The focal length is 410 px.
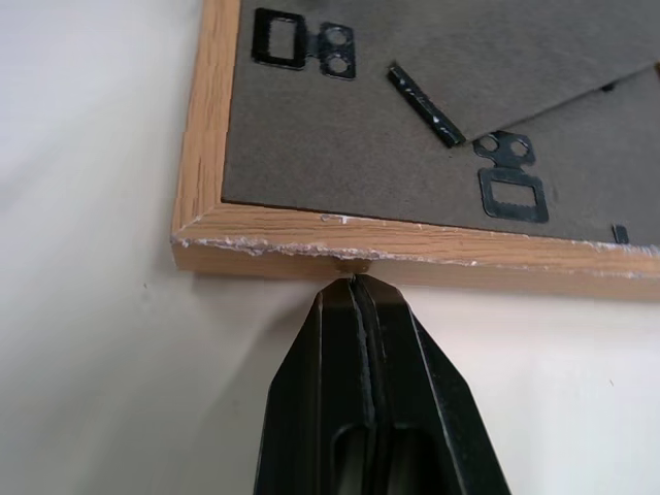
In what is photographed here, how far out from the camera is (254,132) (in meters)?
0.094

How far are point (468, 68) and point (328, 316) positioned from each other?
0.094 metres

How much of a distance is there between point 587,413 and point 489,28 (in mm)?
122

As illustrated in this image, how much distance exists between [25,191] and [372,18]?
0.108 m

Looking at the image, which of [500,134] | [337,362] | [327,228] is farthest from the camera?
[500,134]

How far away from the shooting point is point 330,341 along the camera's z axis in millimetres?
67

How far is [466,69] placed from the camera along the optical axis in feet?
0.400

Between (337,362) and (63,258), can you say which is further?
(63,258)

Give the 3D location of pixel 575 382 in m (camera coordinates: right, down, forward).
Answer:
(0.074, 0.040, 0.118)

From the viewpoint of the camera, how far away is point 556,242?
104mm

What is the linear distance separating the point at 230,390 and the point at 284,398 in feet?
0.129

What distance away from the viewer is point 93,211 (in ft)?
0.353

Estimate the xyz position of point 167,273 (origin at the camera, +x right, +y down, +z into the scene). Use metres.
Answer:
(-0.041, 0.007, 0.105)

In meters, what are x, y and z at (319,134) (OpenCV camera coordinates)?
(-0.001, -0.027, 0.099)

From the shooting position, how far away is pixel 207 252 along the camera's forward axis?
0.265ft

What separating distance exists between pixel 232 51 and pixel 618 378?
145mm

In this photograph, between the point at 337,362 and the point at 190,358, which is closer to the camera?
the point at 337,362

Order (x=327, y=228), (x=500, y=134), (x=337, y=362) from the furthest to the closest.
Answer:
(x=500, y=134), (x=327, y=228), (x=337, y=362)

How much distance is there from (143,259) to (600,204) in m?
0.126

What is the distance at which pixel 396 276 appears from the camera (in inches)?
3.72

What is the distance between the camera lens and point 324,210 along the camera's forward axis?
0.090 meters

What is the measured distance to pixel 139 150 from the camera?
0.117 meters
